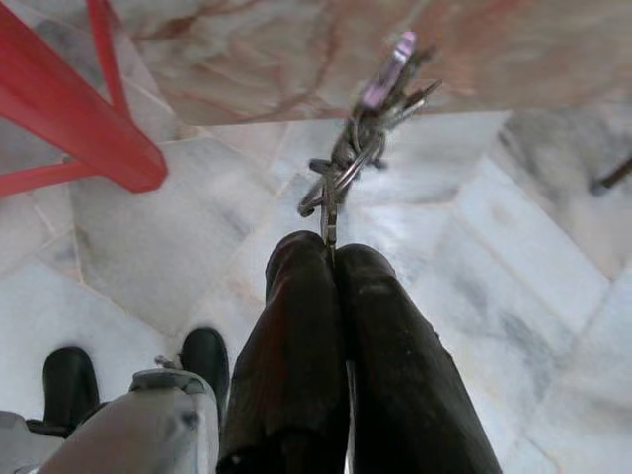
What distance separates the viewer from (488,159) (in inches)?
27.87

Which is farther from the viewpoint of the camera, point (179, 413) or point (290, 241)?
point (179, 413)

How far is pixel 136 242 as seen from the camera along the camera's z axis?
649mm

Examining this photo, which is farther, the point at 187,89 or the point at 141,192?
the point at 141,192

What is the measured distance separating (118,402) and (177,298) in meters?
0.376

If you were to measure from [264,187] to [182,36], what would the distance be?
41.2cm

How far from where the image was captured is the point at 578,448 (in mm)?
662

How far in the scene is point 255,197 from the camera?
671 millimetres

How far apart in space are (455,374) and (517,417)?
2.355 feet

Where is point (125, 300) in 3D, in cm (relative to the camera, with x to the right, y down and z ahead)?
(-29.9, 11.3, 63.6)

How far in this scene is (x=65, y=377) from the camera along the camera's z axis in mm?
569

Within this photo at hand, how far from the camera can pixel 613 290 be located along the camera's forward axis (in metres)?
0.690

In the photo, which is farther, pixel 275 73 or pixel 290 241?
pixel 275 73

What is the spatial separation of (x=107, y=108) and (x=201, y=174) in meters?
0.191

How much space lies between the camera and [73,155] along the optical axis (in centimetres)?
48.5

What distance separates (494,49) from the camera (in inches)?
12.80

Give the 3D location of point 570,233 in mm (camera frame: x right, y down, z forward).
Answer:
(457, 6, 696)
